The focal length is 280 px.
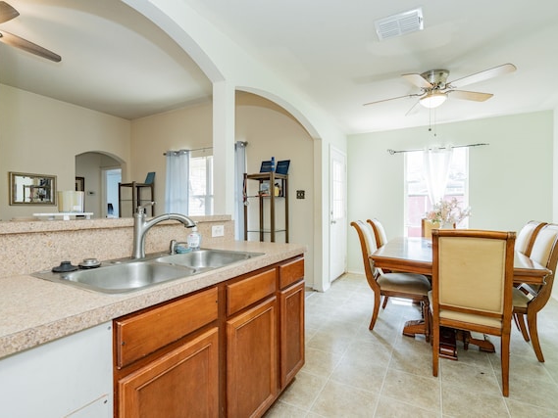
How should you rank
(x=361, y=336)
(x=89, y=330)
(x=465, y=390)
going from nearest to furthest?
1. (x=89, y=330)
2. (x=465, y=390)
3. (x=361, y=336)

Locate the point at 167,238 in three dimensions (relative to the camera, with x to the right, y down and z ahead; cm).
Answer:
(-67, 18, 168)

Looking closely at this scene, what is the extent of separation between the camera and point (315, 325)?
284cm

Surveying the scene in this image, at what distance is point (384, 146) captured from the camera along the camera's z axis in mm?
4754

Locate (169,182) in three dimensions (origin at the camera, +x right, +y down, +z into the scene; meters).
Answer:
(-1.81, -0.44, 4.61)

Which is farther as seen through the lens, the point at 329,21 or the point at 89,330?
the point at 329,21

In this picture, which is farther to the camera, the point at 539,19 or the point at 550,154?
the point at 550,154

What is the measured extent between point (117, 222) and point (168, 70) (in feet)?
7.87

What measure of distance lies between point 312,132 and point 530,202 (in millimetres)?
3166

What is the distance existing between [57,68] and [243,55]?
89.9 inches

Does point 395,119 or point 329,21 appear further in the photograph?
point 395,119

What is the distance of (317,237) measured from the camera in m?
3.91

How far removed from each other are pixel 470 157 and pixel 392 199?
1237 mm

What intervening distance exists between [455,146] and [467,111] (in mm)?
593

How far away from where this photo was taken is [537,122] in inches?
151

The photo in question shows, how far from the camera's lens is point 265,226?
4.19 meters

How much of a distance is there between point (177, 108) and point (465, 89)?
398 centimetres

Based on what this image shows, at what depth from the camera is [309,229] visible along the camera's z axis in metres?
4.02

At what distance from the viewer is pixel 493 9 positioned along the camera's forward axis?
73.9 inches

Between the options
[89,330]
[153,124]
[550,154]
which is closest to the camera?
[89,330]

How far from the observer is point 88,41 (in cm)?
254

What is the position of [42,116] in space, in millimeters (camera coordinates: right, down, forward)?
(-3329, -1297, 3938)

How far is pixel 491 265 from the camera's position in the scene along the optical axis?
5.92ft
